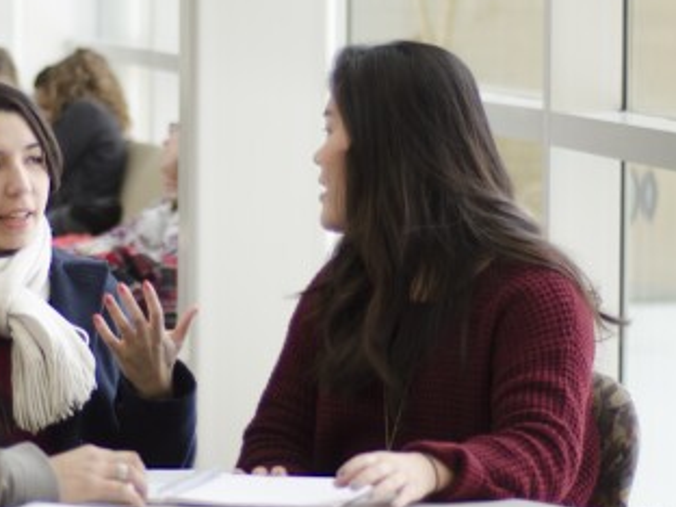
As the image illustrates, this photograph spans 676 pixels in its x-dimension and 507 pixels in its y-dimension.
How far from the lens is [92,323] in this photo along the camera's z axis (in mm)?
5556

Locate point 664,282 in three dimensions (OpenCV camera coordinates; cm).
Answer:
(58, 5, 678)

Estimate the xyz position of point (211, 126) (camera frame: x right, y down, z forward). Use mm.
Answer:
(-286, -286, 8559)

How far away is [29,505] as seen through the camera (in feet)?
12.9

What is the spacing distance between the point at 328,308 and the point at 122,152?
360 inches

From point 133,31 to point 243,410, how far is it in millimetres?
7724

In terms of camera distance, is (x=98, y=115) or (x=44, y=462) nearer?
(x=44, y=462)

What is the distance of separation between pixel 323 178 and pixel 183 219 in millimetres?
3650

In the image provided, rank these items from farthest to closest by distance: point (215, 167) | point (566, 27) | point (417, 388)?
point (215, 167) > point (566, 27) > point (417, 388)

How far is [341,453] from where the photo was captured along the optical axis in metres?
4.91

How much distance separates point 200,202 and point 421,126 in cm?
375

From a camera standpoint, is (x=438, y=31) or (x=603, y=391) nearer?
(x=603, y=391)

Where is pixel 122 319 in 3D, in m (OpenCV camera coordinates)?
(-0.28, 0.08, 4.86)

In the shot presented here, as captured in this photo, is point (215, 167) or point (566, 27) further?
point (215, 167)

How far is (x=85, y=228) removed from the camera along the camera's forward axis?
1411 centimetres

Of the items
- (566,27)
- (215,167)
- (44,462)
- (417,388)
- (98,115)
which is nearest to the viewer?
(44,462)

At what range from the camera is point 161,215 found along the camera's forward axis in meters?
11.3

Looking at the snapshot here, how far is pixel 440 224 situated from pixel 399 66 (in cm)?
21

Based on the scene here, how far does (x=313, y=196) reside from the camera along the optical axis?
8675 millimetres

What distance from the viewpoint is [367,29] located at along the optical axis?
9.12m

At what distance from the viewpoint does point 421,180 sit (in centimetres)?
482

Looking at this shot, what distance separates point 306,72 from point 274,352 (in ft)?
2.12

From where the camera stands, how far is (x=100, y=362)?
5.44 meters
